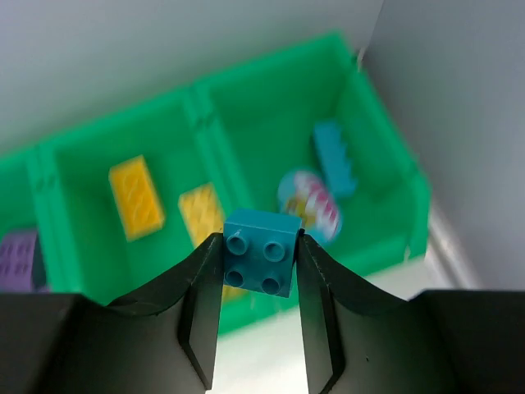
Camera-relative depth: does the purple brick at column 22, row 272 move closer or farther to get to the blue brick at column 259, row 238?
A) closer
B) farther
A
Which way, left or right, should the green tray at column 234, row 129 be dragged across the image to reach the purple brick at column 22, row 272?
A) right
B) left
B
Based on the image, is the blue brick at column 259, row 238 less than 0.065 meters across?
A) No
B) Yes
B
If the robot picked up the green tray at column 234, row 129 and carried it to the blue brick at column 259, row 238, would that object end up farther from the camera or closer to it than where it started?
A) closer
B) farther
A
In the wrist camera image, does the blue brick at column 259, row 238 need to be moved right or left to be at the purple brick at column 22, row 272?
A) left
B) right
A
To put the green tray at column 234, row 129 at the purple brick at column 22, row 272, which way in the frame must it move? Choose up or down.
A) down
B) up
A
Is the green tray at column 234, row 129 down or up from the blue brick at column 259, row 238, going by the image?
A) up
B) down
A
